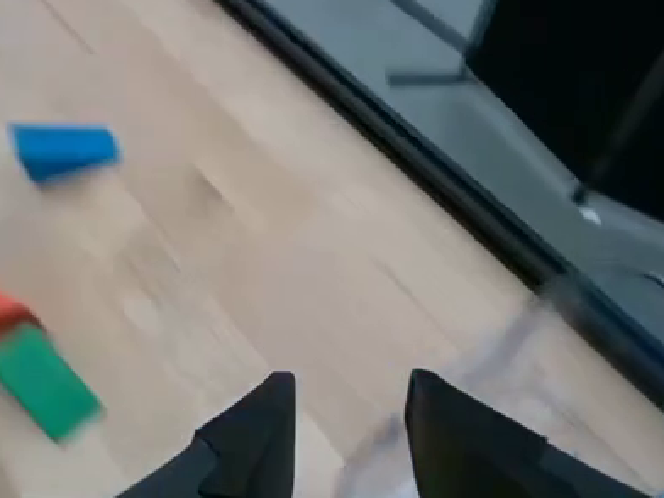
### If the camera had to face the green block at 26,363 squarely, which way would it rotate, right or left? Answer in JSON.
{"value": "left"}

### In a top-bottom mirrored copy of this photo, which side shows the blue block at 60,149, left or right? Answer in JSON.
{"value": "left"}

